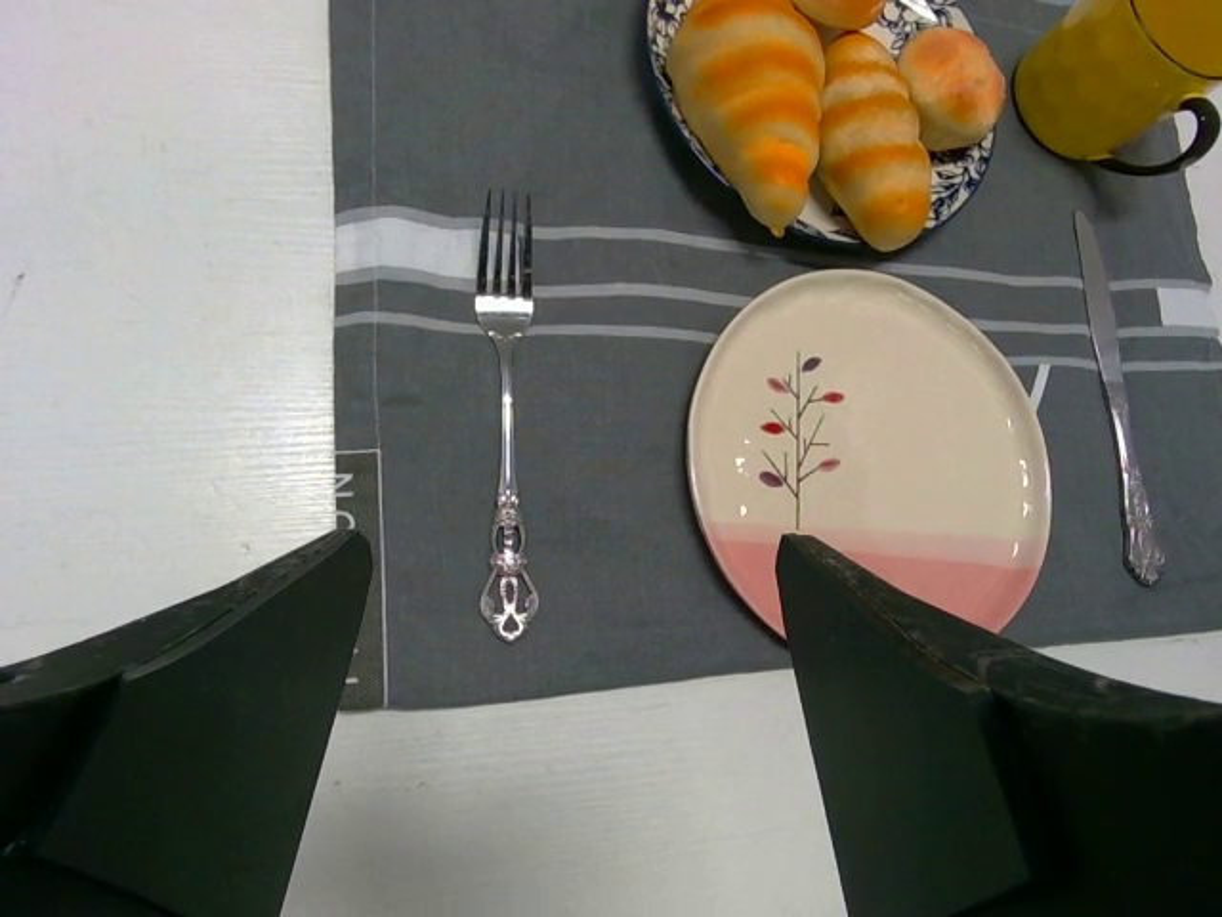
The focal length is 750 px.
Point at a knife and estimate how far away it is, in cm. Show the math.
Position in the image: (1142, 554)
Edges: (1095, 233), (1148, 584)
Size in the image = sqrt((1148 - 1095)^2 + (584 - 233)^2) = 355 px
Physical size ≈ 21.5 cm
Distance = focal length * physical size / size in the image = 750 * 21.5 / 355 = 45.4 cm
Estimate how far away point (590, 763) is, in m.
0.33
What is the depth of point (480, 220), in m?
0.36
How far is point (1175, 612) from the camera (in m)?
0.43
